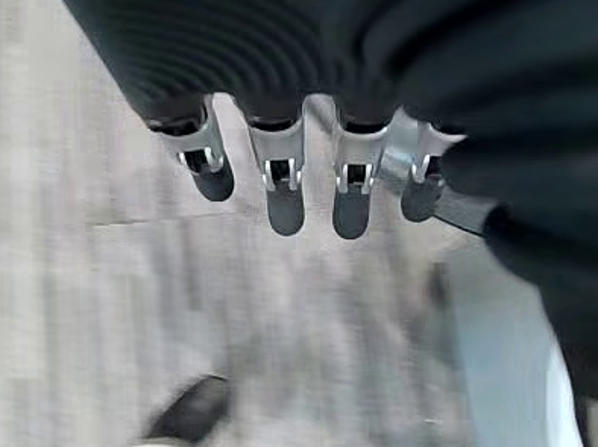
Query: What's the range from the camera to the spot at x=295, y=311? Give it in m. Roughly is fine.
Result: about 0.60m
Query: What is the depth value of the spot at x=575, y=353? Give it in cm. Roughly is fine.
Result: about 8cm
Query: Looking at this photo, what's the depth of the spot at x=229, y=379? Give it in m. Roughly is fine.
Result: about 0.57m
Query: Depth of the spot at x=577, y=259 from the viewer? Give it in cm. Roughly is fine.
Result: about 7cm
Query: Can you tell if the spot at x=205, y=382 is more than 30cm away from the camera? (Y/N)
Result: Y
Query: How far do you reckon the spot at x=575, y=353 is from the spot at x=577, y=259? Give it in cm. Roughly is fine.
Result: about 2cm
